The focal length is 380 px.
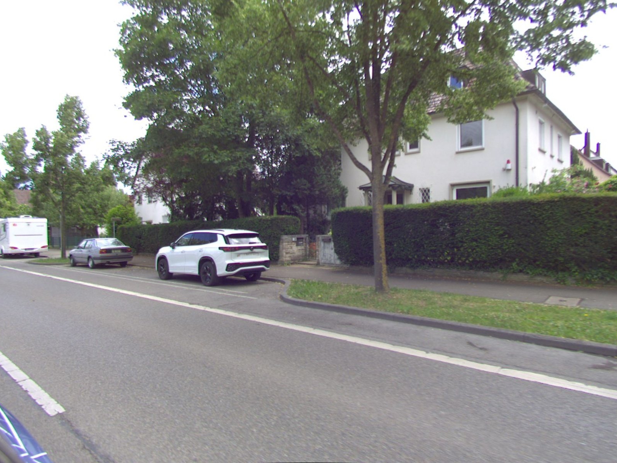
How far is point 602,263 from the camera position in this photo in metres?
8.48

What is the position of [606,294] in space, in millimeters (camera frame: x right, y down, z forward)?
(6095, 1248, 7813)

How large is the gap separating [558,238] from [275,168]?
1077cm

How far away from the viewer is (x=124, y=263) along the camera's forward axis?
18424mm

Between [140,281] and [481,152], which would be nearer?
[140,281]

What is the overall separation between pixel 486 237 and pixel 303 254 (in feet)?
27.0

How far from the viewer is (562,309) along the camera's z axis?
6.78m

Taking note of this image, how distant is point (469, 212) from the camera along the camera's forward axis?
1007 cm

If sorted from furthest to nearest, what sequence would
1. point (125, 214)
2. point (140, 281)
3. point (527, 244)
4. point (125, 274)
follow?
1. point (125, 214)
2. point (125, 274)
3. point (140, 281)
4. point (527, 244)

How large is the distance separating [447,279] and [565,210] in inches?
127

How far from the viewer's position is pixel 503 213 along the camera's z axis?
31.1 feet

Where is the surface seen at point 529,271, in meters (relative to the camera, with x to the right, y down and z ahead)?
(5.46, 0.96, 9.44)

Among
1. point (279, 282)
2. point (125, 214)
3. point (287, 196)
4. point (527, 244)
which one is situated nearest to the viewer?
point (527, 244)

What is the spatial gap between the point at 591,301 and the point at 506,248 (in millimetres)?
2362

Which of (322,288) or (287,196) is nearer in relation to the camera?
(322,288)

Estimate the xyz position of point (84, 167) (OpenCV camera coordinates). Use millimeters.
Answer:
(-13306, -3698, 22990)

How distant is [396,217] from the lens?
38.3ft

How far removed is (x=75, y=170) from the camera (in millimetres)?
22764

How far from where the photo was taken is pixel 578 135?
2234 centimetres

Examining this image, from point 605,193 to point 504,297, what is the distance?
3029mm

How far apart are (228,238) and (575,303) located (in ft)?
27.4

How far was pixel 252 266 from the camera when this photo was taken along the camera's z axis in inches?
439

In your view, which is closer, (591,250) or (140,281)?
(591,250)
